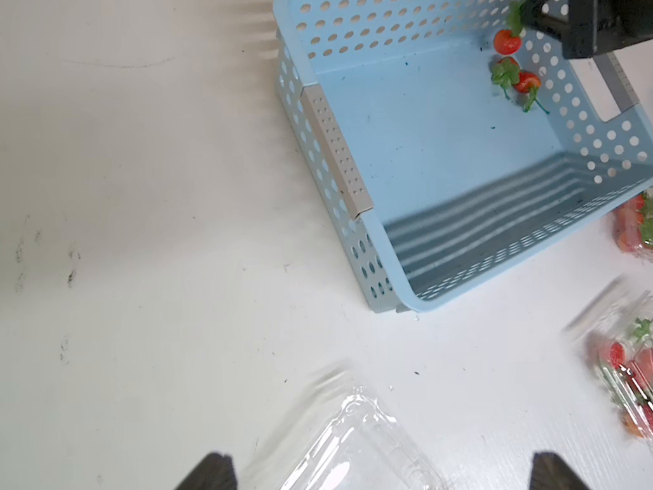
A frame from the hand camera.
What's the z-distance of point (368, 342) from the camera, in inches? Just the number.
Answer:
12
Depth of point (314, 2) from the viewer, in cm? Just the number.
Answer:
29
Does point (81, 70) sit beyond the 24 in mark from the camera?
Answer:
nope
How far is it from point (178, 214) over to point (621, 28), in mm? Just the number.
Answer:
336
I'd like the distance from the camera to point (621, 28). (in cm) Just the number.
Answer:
28
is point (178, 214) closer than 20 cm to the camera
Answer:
nope
